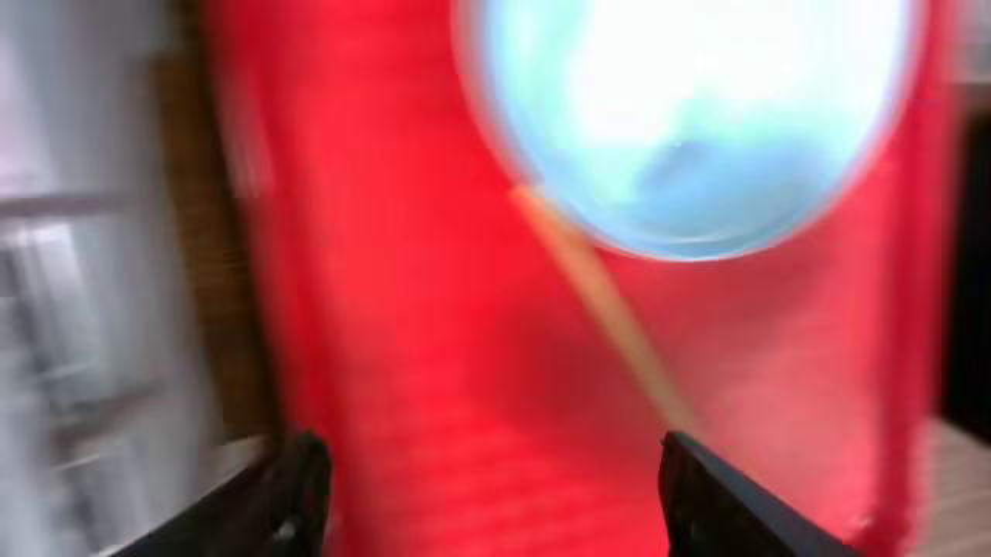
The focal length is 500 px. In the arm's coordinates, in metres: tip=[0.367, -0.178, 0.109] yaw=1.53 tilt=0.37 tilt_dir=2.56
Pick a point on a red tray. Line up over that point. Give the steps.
Red tray: pixel (456, 379)
Where the gripper would land: (439, 322)
Error right in the image ≈ 0.007 m
Error up in the image ≈ -0.026 m
Image right, in the arm's axes = (cos(yaw), sin(yaw)) = (cos(1.53), sin(1.53)) = (0.041, 0.999)
Image up, in the arm's axes = (-sin(yaw), cos(yaw)) = (-0.999, 0.041)
Move = error right × image right + error up × image up = 0.007 × (0.041, 0.999) + (-0.026) × (-0.999, 0.041) = (0.026, 0.006) m
New position = tip + move = (0.367, -0.178) + (0.026, 0.006) = (0.393, -0.172) m
Length of the move = √(0.026² + 0.006²) = 0.027 m
Lined up to begin with (within 0.02 m)? 0.027 ≥ 0.02, so no
